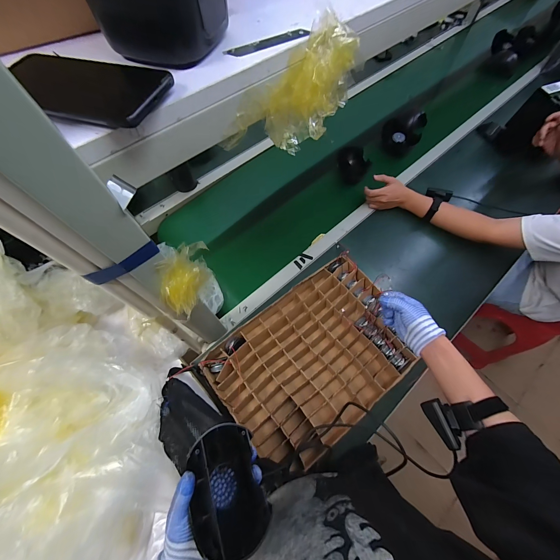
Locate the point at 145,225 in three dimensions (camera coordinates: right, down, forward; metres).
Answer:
(-0.412, -0.168, 0.773)

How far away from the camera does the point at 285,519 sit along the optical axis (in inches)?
13.09

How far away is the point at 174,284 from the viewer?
1.067 ft

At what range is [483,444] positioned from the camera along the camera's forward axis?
341mm

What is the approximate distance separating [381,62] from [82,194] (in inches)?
55.42

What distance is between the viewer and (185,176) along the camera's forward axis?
808 millimetres

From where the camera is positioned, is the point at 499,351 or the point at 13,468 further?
the point at 499,351

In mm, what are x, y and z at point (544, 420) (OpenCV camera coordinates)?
(1411, 748, 1348)

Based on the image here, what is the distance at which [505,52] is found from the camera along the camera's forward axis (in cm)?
109.1

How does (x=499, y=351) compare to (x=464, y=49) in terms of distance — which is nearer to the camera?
(x=499, y=351)

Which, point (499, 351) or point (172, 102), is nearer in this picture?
point (172, 102)

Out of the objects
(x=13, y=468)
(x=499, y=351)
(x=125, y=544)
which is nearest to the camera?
(x=13, y=468)

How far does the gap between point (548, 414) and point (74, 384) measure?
206.9cm

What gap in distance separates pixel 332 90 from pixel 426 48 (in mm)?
1424

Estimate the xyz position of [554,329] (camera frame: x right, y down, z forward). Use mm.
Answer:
(1013, 185, 933)

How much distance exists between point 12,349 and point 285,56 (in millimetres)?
684

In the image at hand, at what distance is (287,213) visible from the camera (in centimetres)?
88.5

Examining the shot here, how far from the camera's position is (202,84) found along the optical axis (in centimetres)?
24.0

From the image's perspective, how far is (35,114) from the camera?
14.1cm

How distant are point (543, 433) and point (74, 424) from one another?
2068mm

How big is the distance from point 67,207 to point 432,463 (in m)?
0.718

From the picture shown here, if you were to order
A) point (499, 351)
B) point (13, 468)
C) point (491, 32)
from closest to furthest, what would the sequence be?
point (13, 468), point (499, 351), point (491, 32)

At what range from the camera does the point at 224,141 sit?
0.950 feet
